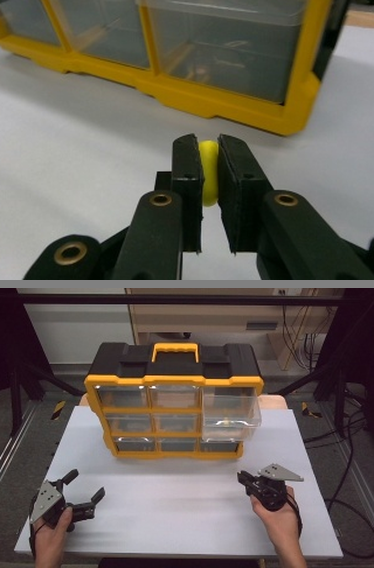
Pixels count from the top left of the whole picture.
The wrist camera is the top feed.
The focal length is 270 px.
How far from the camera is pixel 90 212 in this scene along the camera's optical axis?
185mm

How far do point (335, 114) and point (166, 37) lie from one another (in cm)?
15.5

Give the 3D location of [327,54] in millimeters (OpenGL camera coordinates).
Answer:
(103, 63, -197)

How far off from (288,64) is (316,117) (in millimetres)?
72

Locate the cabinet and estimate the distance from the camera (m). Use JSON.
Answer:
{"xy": [182, 48], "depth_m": 0.217}

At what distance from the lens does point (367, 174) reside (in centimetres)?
18.5

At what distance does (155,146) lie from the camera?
222 mm

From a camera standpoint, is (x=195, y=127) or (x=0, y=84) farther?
(x=0, y=84)

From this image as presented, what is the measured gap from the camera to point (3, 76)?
1.062 feet

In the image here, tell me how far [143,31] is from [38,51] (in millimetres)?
166

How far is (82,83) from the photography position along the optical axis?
0.297 metres

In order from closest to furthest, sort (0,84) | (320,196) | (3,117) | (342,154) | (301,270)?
1. (301,270)
2. (320,196)
3. (342,154)
4. (3,117)
5. (0,84)

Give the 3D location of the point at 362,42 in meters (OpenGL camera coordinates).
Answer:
(0.197, 0.110, -0.302)

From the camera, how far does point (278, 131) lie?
0.203 metres

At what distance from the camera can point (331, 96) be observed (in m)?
0.244

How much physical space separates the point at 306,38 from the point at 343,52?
177 millimetres

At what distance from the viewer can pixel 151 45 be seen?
22.5cm

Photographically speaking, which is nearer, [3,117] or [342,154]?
[342,154]
